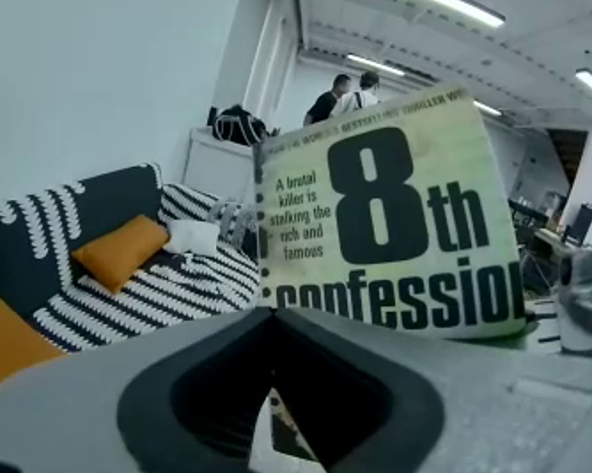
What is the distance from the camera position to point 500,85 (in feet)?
13.215

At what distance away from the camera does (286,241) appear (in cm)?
19.4

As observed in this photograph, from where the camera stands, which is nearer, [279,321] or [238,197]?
[279,321]

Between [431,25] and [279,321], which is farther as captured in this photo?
[431,25]

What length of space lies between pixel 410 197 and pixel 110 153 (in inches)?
42.93

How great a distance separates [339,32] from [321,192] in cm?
533.4

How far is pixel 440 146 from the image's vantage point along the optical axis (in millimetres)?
143

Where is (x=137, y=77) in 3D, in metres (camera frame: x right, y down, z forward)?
(-0.629, -0.611, 0.822)

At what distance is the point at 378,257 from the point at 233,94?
116.48 inches

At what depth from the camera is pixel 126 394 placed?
2.12 inches

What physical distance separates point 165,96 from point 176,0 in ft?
1.495

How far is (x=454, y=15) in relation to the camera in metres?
2.418

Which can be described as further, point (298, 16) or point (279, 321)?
point (298, 16)

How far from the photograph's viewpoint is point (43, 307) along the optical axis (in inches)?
23.70

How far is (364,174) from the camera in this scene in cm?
16.6

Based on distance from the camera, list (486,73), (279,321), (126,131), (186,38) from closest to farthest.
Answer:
(279,321), (126,131), (186,38), (486,73)

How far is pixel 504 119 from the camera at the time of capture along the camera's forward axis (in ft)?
14.637

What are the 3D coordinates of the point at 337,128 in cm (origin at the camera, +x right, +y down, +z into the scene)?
(3.0, -7.3, 17.2)

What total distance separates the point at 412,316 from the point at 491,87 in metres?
6.412

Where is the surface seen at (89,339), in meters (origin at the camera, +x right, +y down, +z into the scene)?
(-0.538, 0.302, 0.601)

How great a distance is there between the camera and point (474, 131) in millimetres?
134

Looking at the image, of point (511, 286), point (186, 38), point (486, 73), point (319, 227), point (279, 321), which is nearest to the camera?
point (279, 321)

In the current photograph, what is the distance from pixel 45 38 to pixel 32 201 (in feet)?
1.472
